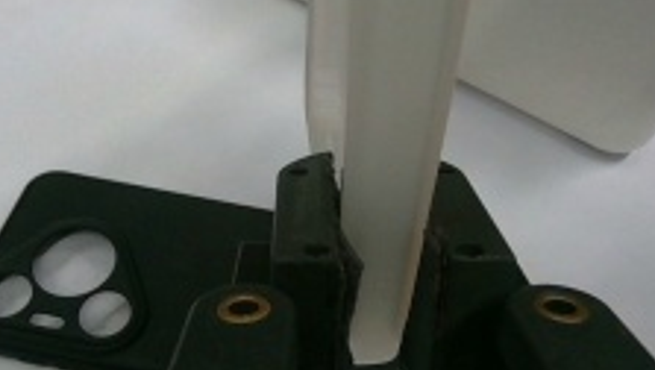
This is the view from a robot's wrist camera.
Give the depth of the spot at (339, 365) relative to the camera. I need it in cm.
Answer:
8 cm, roughly.
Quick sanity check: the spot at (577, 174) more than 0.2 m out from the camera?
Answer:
yes
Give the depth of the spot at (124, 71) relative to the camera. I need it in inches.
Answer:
Maybe 12 in.
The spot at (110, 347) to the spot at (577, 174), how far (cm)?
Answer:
Around 22 cm.
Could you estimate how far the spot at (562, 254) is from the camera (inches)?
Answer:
11 in or so.
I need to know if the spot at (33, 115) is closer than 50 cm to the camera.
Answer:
yes
